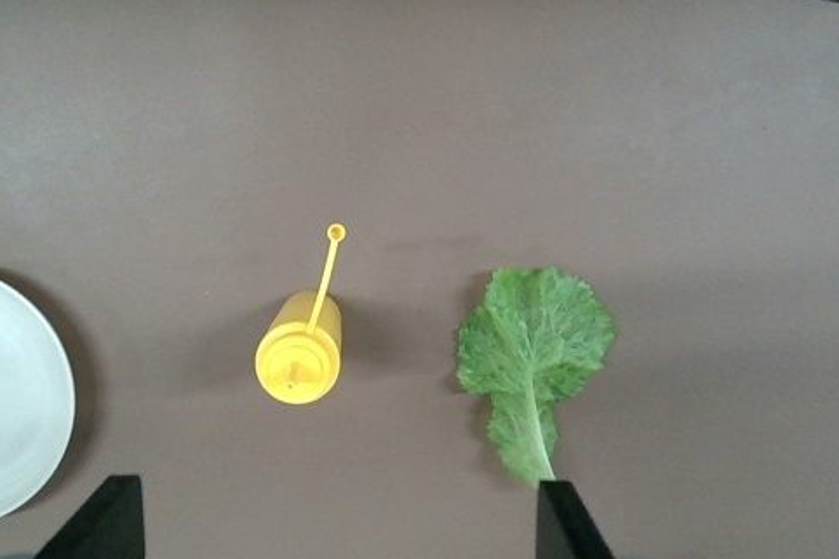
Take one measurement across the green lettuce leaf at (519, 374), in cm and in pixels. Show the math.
Physical size ≈ 13.7 cm
Edge pixels: (491, 438), (564, 274)
Size in the image = √((564 − 491)² + (438 − 274)²) = 180 px
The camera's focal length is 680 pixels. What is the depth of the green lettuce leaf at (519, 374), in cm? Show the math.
Distance from the camera = focal length × physical size / size in the image = 680 × 13.7 / 180 = 51.8 cm
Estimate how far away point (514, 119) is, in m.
0.515
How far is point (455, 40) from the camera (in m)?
0.508
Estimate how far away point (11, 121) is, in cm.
49.7
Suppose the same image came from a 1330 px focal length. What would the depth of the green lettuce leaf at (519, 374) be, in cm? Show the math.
Distance from the camera = focal length × physical size / size in the image = 1330 × 13.7 / 180 = 101.2 cm
